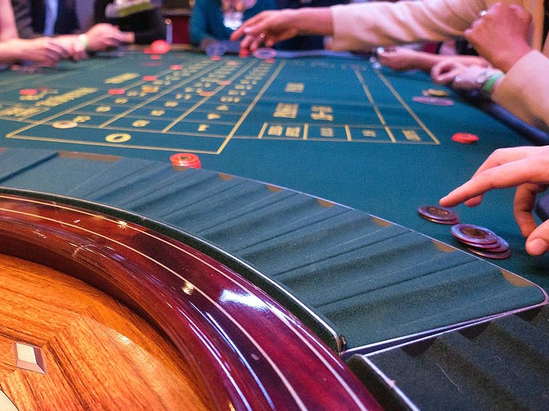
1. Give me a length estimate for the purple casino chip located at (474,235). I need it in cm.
3.9 cm
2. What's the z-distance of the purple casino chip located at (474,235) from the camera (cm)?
42.9 cm
